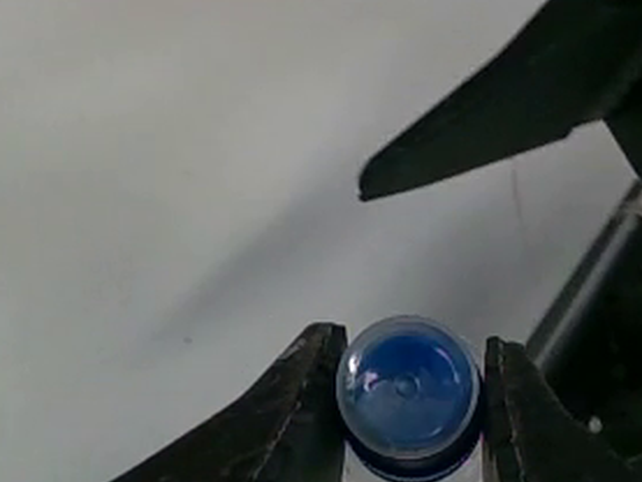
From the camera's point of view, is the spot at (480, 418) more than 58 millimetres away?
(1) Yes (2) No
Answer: 1
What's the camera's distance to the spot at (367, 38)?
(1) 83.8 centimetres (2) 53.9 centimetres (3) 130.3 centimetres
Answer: 2
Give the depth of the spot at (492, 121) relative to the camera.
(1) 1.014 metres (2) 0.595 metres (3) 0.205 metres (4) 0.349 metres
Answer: 3
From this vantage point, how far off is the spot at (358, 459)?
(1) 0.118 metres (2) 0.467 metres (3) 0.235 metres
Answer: 1
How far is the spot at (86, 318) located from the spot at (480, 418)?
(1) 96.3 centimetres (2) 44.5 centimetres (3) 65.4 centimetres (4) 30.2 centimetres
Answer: 4
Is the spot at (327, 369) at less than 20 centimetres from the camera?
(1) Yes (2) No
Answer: 1
